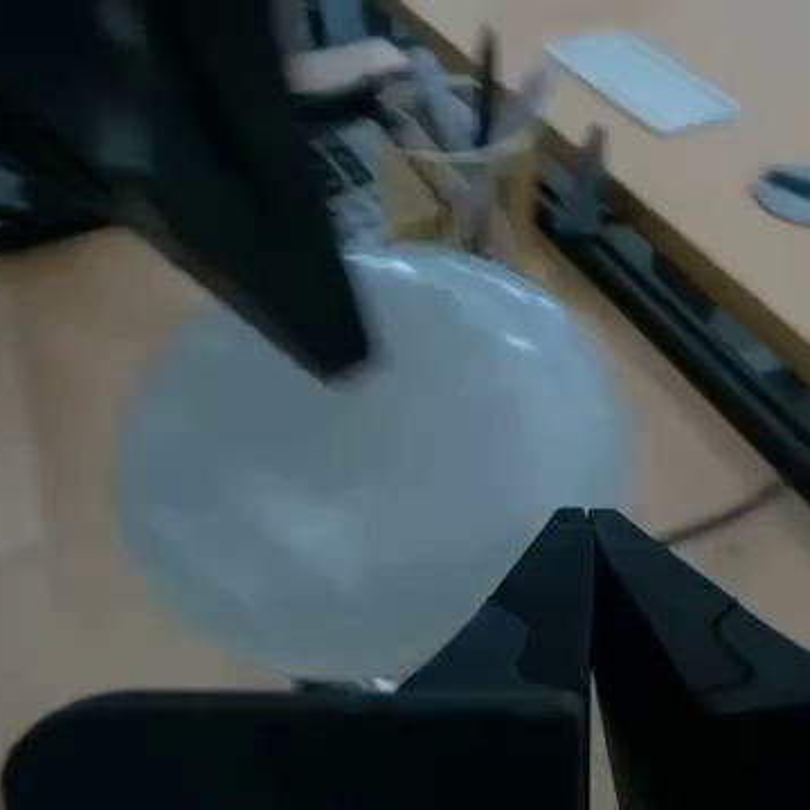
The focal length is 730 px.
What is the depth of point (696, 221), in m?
0.464
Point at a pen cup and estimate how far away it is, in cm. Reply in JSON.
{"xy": [478, 178], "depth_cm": 34.8}
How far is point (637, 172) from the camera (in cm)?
50.2
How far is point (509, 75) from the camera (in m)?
0.603
